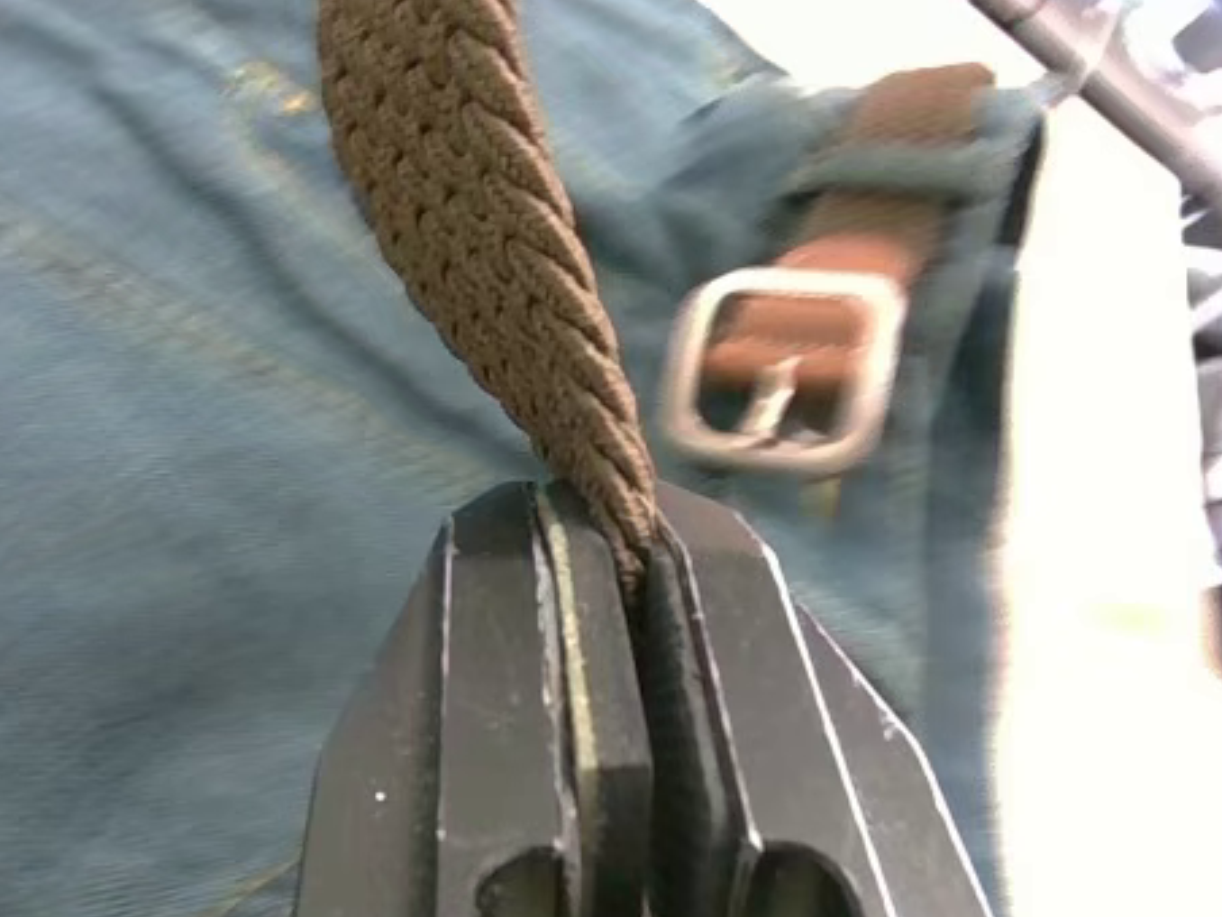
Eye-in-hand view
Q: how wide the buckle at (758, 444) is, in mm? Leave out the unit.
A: 46
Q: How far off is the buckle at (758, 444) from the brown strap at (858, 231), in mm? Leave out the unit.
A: 73
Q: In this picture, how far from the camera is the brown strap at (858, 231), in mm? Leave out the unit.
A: 253
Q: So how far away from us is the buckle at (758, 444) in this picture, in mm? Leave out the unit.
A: 213
